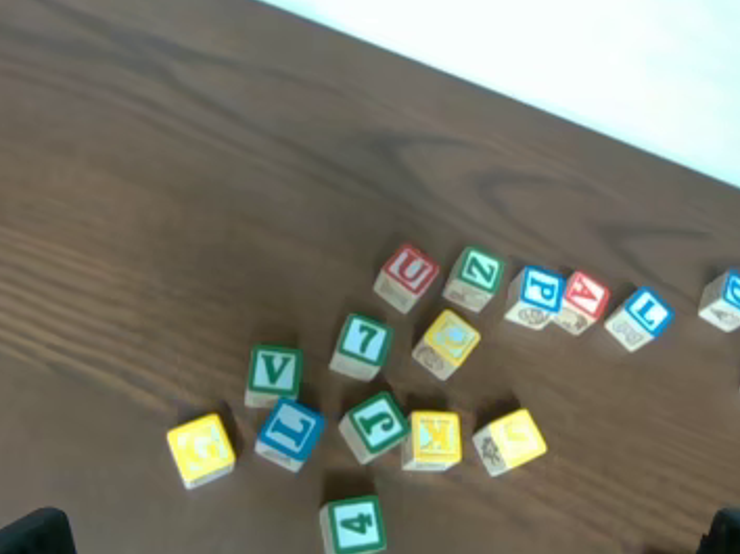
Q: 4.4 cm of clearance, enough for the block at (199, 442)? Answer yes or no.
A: Yes.
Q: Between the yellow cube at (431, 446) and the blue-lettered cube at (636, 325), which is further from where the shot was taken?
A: The blue-lettered cube.
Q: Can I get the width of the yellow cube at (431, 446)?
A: ~3.4 cm.
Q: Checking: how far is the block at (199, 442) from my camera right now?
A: ~38.1 cm.
